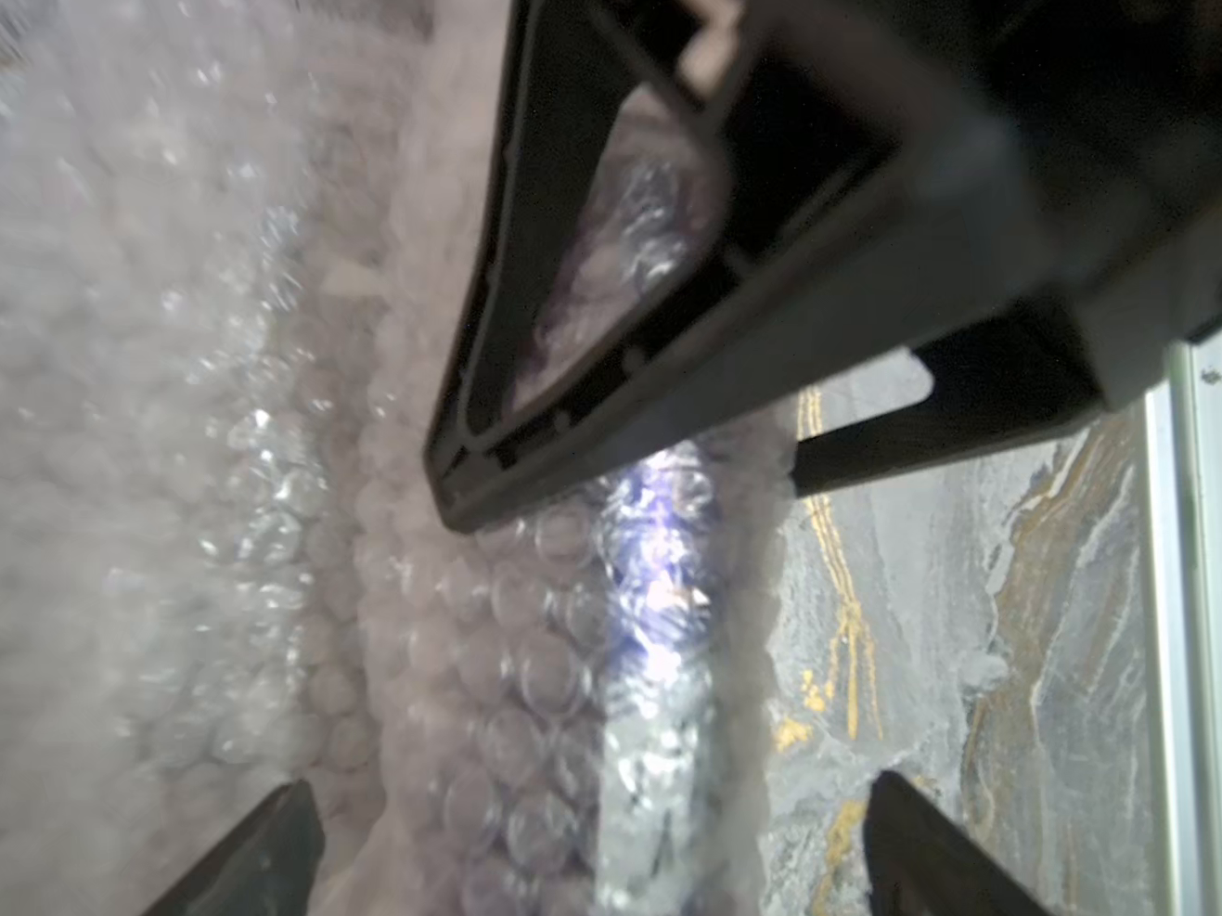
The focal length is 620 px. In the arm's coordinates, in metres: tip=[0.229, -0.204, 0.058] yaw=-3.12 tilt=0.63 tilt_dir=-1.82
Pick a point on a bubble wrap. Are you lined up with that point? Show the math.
Bubble wrap: pixel (125, 658)
Where the gripper would land if lowered vertically: (589, 802)
Offset right in the picture: about -0.085 m
Offset up in the picture: about 0.016 m
Picture right, in the arm's axes = (cos(yaw), sin(yaw)) = (cos(-3.12), sin(-3.12)) = (-1.000, -0.022)
Picture up, in the arm's axes = (-sin(yaw), cos(yaw)) = (0.022, -1.000)
Move = offset right * picture right + offset up * picture up = -0.085 * (-1.000, -0.022) + 0.016 * (0.022, -1.000) = (0.085, -0.014) m
Target = tip + move = (0.229, -0.204) + (0.085, -0.014) = (0.314, -0.218) m
Distance to move = sqrt(0.085^2 + (-0.014)^2) = 0.086 m
Lined up (within 0.02 m)? 0.086 >= 0.02, so no
